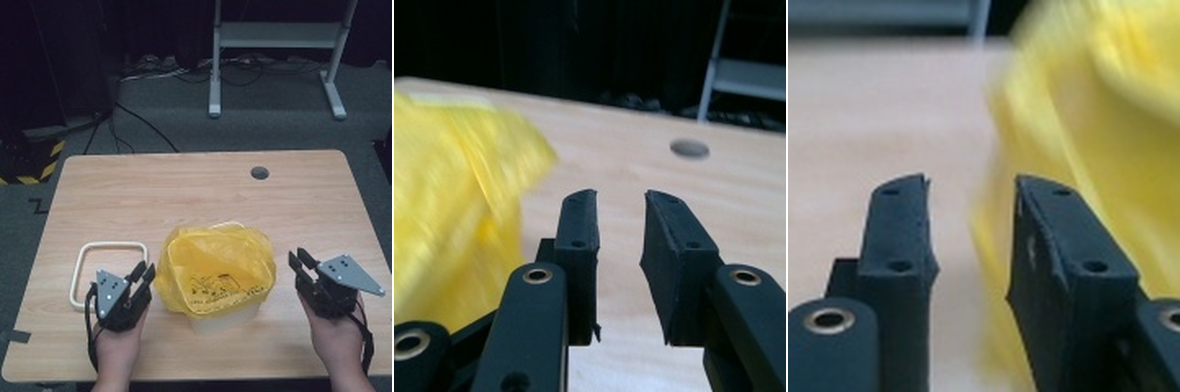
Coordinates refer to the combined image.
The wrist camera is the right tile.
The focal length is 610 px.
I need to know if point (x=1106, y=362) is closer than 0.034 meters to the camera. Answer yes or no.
No.
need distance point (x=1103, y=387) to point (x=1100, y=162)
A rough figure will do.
I'd say 0.09 meters.
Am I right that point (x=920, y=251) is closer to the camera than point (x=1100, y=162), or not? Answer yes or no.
Yes.
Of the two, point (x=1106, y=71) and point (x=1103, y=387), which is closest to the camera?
Point (x=1103, y=387), by the look of it.
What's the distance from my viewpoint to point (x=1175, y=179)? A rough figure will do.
Maybe 0.15 meters.
